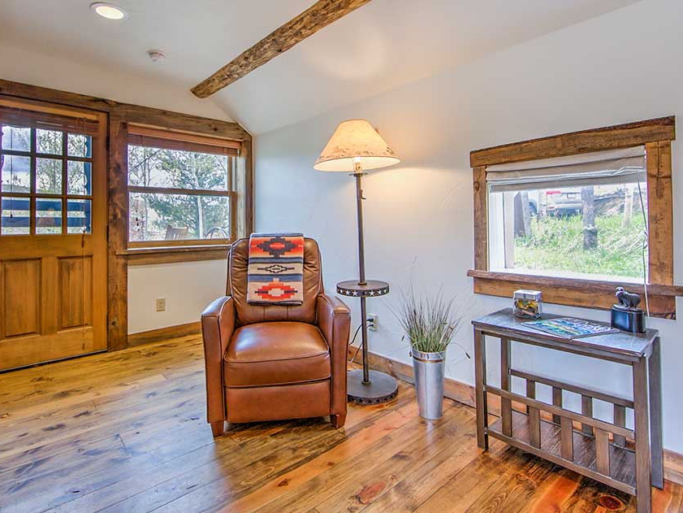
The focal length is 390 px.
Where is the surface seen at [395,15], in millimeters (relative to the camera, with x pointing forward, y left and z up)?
(2135, -282, 1292)

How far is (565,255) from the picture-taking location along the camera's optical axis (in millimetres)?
2099

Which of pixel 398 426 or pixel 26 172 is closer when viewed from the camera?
pixel 398 426

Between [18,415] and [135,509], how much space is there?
1.19 m

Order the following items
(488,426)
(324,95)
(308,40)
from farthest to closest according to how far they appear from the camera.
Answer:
(324,95) → (308,40) → (488,426)

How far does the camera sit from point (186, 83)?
3.30 metres

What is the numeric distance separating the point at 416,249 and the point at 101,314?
2512mm

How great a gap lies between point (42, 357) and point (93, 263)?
0.77m

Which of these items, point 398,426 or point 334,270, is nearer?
point 398,426

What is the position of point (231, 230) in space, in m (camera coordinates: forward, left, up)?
(3.94, 1.14, 0.27)

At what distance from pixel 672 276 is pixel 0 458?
2986 millimetres

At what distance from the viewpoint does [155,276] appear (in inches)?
131

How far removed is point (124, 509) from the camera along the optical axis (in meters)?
1.38

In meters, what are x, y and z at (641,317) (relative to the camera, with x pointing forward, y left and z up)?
(1.63, -1.16, -0.24)

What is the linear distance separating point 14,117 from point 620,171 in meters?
3.64

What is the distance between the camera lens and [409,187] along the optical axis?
2.62m

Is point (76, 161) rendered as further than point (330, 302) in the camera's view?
Yes

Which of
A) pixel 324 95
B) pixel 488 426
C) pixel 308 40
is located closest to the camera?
pixel 488 426

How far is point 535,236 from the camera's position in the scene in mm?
2209

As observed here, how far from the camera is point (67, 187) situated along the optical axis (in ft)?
9.22

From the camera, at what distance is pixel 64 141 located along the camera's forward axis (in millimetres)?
2797

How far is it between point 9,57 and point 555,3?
11.0 feet

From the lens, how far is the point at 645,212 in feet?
5.95
